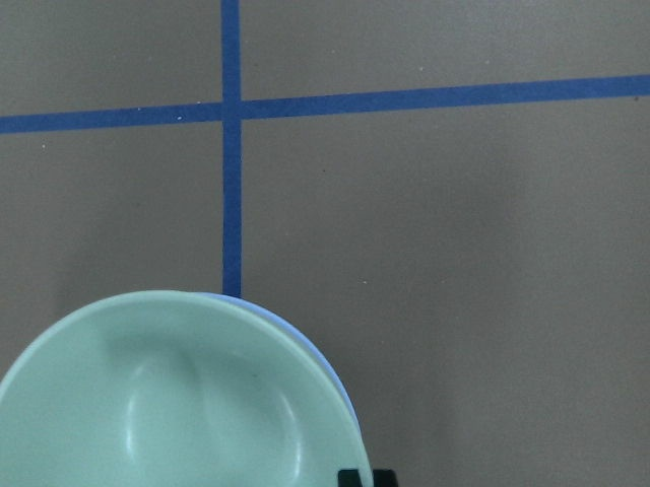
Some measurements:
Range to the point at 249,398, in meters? 0.207 m
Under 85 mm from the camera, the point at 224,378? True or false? false
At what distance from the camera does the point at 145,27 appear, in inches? 10.1 in
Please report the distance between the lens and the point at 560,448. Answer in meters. 0.222 m
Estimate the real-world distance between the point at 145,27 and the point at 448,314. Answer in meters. 0.222 m
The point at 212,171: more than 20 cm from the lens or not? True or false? true
